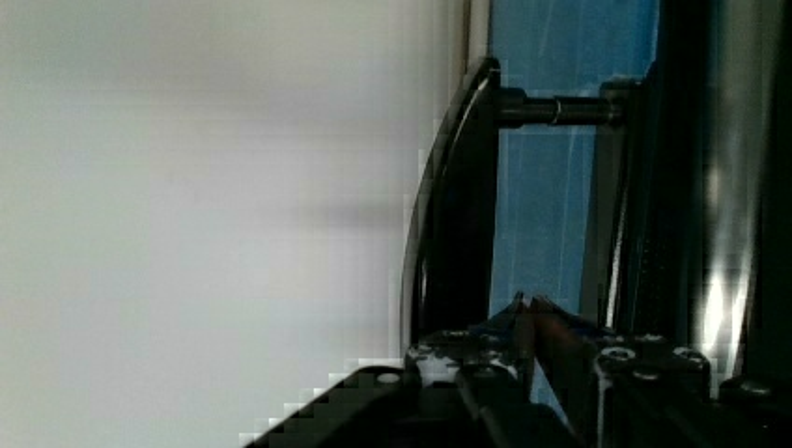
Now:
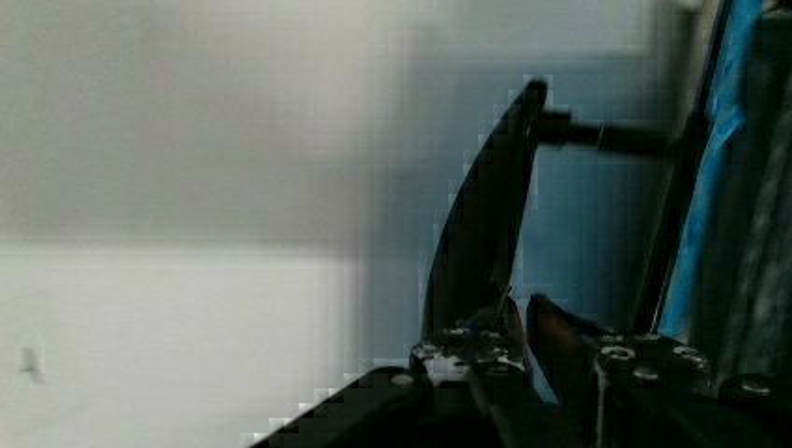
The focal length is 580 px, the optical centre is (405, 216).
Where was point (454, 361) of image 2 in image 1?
on the gripper
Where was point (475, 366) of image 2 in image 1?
on the gripper
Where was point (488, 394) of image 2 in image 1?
on the gripper
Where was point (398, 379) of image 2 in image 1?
on the gripper
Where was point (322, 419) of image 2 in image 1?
on the gripper
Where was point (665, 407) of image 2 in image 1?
on the gripper
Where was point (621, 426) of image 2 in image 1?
on the gripper
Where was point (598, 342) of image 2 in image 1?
on the gripper
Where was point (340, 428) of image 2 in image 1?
on the gripper
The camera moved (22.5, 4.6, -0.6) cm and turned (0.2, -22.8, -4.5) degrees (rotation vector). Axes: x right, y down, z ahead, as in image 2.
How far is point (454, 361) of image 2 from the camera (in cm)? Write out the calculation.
Match in image 1: it moves with the camera, so can't triangulate
Depth by eye ≈ 11.9 cm
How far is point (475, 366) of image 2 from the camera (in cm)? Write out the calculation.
Match in image 1: it moves with the camera, so can't triangulate
Depth by eye ≈ 11.6 cm
